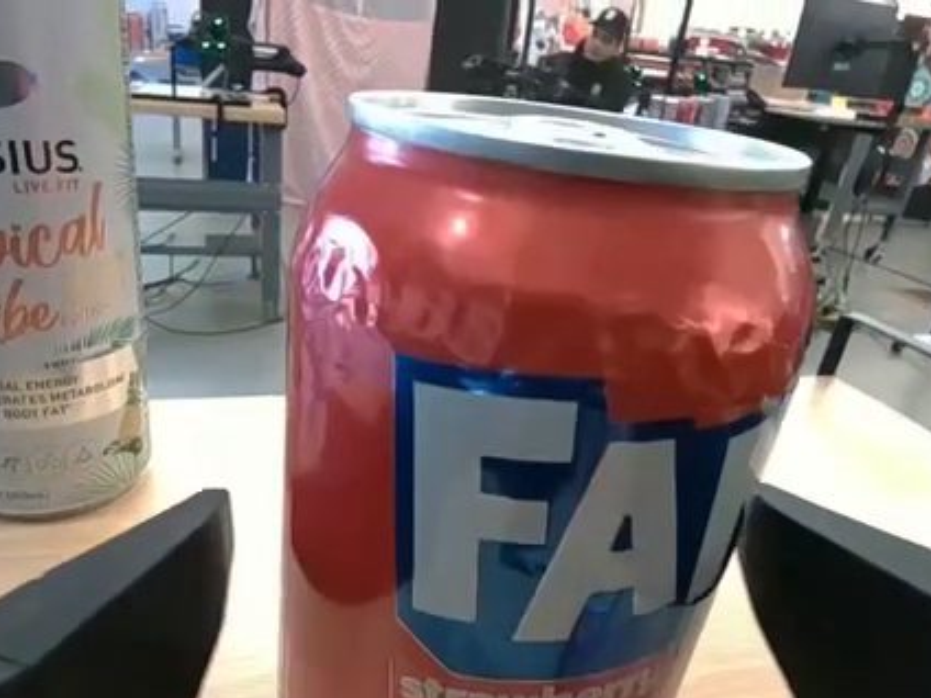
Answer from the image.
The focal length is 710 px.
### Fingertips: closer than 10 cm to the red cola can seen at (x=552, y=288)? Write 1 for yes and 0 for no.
1

